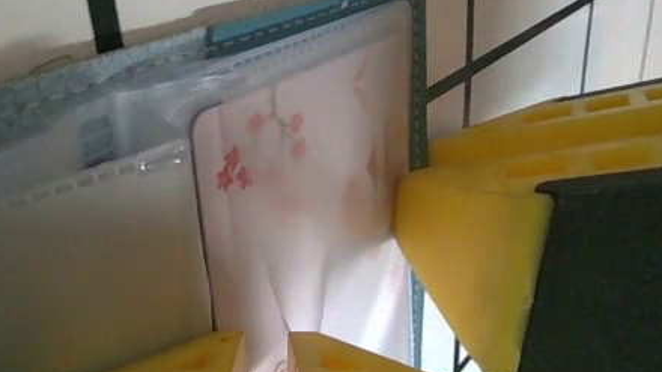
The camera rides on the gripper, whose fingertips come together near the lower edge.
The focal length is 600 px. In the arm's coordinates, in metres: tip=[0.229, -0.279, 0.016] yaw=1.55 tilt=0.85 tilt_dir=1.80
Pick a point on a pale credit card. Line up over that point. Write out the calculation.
Pale credit card: at (303, 184)
Where the gripper would land: (247, 350)
Offset right in the picture ≈ 0.013 m
Offset up in the picture ≈ 0.024 m
Picture right, in the arm's axes = (cos(yaw), sin(yaw)) = (cos(1.55), sin(1.55)) = (0.021, 1.000)
Picture up, in the arm's axes = (-sin(yaw), cos(yaw)) = (-1.000, 0.021)
Move = offset right × picture right + offset up × picture up = 0.013 × (0.021, 1.000) + 0.024 × (-1.000, 0.021) = (-0.024, 0.014) m
Goal = tip + move = (0.229, -0.279) + (-0.024, 0.014) = (0.205, -0.265) m
Length of the move = √((-0.024)² + 0.014²) = 0.028 m
Lined up to begin with (within 0.02 m)? 0.028 ≥ 0.02, so no
